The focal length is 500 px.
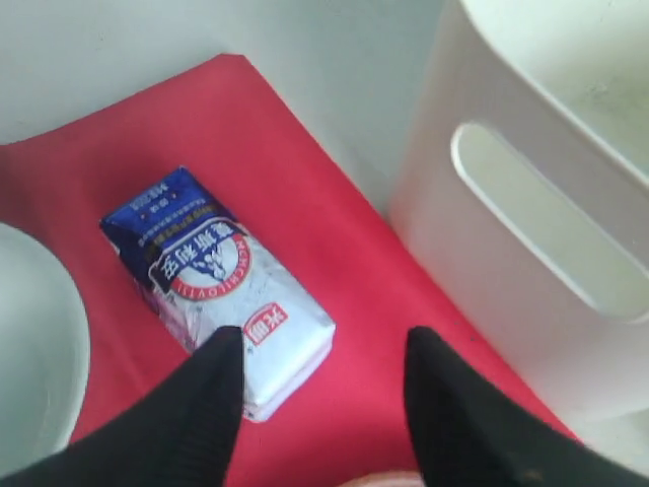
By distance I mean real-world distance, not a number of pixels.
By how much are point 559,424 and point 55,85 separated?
0.329m

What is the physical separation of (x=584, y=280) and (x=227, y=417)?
241 millimetres

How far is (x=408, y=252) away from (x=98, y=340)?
0.494 ft

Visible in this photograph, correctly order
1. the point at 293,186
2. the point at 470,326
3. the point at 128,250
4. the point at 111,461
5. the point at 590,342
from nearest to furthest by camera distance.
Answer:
the point at 111,461, the point at 590,342, the point at 128,250, the point at 470,326, the point at 293,186

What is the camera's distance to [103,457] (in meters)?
0.066

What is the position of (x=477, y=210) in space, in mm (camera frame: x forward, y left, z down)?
(187, -58, -5)

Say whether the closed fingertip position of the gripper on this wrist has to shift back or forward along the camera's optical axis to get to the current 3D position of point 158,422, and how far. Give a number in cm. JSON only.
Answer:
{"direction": "back", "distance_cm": 4.4}

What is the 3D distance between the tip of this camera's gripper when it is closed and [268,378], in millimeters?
73

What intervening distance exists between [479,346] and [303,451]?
0.091m

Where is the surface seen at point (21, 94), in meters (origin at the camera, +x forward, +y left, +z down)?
(0.301, 0.179, -0.077)

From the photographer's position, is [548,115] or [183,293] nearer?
[548,115]

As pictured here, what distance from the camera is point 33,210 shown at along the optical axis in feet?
0.816

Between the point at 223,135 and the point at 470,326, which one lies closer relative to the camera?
the point at 470,326

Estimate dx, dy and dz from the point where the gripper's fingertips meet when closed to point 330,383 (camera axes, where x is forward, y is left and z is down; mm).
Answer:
(105, -4, 40)

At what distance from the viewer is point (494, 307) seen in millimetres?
213

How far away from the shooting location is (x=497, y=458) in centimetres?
6.7

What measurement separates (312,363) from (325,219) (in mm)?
82

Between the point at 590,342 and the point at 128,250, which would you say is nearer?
the point at 590,342

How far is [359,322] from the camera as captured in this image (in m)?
0.238

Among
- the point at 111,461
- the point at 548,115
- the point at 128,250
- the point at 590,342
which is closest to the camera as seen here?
the point at 111,461

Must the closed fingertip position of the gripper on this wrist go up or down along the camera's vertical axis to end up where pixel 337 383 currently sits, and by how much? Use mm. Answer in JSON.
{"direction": "down", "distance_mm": 40}

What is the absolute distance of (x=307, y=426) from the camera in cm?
21.6

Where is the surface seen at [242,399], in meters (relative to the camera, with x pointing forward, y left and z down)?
(0.107, 0.017, 0.037)

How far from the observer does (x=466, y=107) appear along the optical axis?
0.541 feet

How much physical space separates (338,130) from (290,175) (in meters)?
0.058

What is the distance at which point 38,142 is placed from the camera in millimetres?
262

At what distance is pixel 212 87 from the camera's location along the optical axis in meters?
0.293
